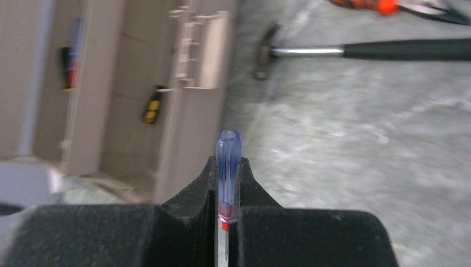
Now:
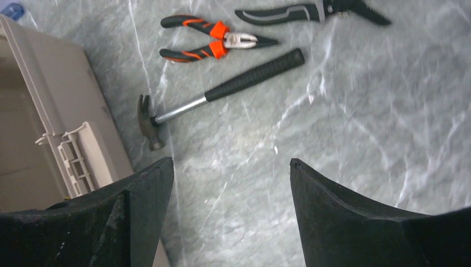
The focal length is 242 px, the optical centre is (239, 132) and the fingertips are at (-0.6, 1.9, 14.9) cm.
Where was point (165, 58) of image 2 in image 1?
out of view
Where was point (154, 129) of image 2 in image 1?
[268, 59]
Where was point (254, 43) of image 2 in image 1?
[442, 12]
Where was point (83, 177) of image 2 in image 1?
[193, 61]
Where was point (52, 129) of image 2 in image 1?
[191, 4]
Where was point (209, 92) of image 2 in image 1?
[350, 46]
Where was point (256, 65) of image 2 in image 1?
[422, 39]
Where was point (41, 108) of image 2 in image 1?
out of view
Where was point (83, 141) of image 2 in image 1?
[209, 30]
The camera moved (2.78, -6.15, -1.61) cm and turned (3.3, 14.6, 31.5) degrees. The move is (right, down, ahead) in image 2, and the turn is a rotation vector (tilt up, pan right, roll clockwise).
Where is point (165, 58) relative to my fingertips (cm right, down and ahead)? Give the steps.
Match in image 1: out of view, so can't triangulate
Depth by eye: about 31.9 cm
Right of the camera: about -9.9 cm
Down from the camera: about -9.8 cm
From the fingertips = (right, down, depth) - fingertips = (-9.9, -9.8, 31.9) - (-0.6, 1.9, 14.9) = (-9.3, -11.7, 17.0) cm
Between the fingers? no
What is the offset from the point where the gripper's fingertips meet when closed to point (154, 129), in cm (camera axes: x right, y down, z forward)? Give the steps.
Match in image 1: (268, 59)
Lens distortion: small
Without the rotation = (268, 59) rotated by (-3.3, -14.6, -31.5) degrees = (170, 84)
Parallax in y = 84 - 129 = -45 px
Pixels from centre = 84 - 132 = -48 px
Depth = (focal length * move down - pixels from centre * move ahead) / parallax = (242 * (-6.15) - (-48) * (-1.61)) / (-45) = (-1488.3 - 77.28) / (-45) = -1565.58 / (-45) = 34.8 cm
Right of the camera = (x - centre x) * depth / focal length = (154 - 239) * 34.8 / 242 = -12.2 cm
Down from the camera = (y - centre y) * depth / focal length = (129 - 132) * 34.8 / 242 = -0.4 cm
From the fingertips = (right, down, depth) - fingertips = (-12.2, -0.4, 34.8) - (-0.6, 1.9, 14.9) = (-11.6, -2.3, 19.9) cm
Between the fingers? no
